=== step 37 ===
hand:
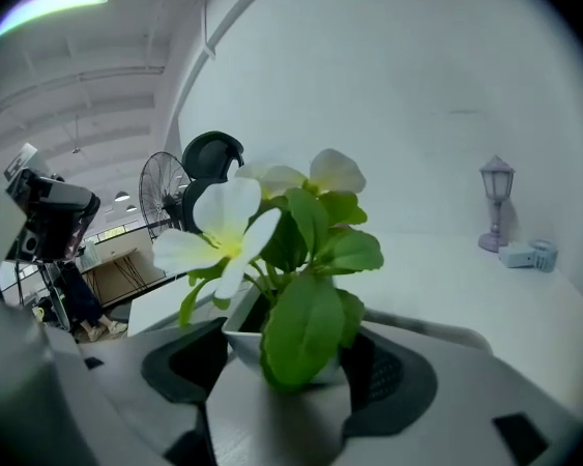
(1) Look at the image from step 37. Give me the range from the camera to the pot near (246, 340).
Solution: 0.076 m
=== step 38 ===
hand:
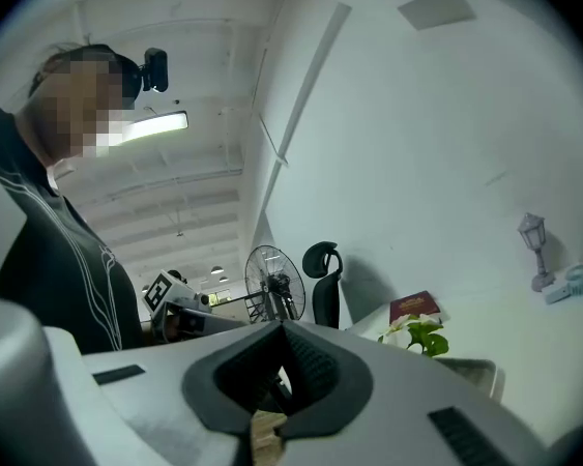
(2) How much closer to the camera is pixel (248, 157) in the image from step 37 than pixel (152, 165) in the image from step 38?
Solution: 1.309 m
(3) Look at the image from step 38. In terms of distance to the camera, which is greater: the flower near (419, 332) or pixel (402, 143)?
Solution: Pixel (402, 143)
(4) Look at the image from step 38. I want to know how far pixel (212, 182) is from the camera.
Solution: 3.207 m
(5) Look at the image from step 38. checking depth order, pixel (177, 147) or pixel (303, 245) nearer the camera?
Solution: Pixel (303, 245)
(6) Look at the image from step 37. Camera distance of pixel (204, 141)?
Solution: 0.401 m
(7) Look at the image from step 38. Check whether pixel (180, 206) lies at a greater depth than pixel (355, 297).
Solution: Yes
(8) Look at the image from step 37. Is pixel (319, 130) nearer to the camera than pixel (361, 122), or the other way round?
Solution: Pixel (361, 122)
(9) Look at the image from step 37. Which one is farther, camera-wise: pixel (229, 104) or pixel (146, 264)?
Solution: Pixel (146, 264)
